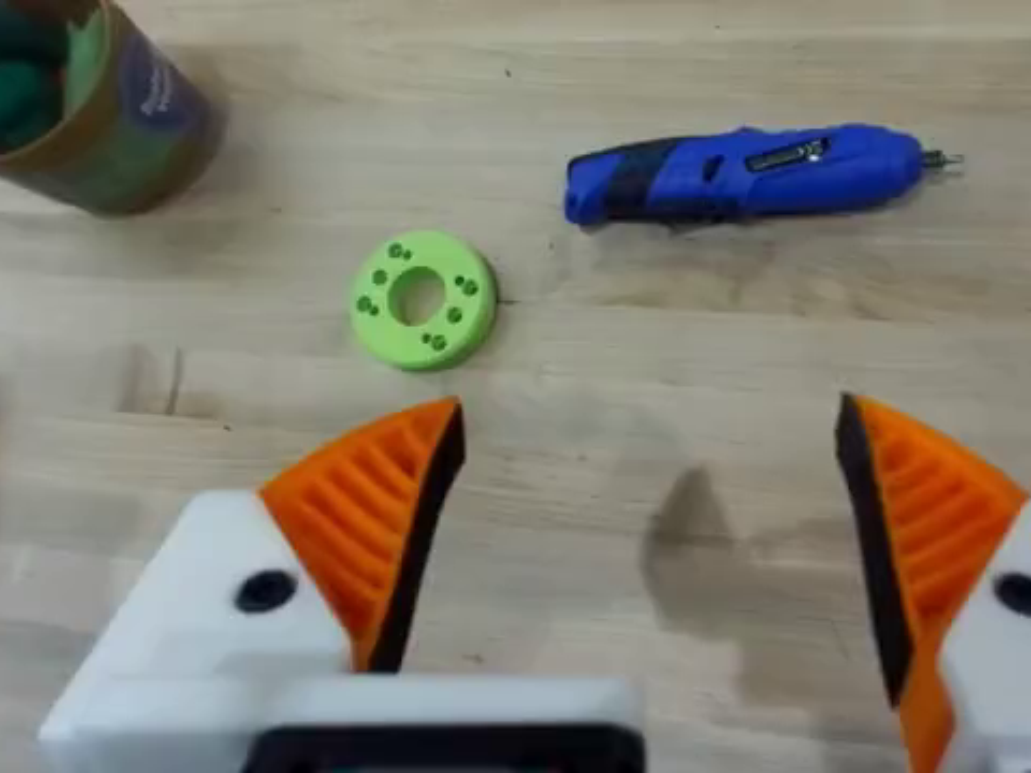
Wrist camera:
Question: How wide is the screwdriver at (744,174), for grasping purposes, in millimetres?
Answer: Looks like 50 mm.

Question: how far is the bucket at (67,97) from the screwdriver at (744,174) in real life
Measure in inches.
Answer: Close to 16.5 in.

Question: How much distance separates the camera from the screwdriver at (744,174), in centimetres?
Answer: Around 44.1 cm.

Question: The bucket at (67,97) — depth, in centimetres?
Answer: The depth is 48.4 cm.

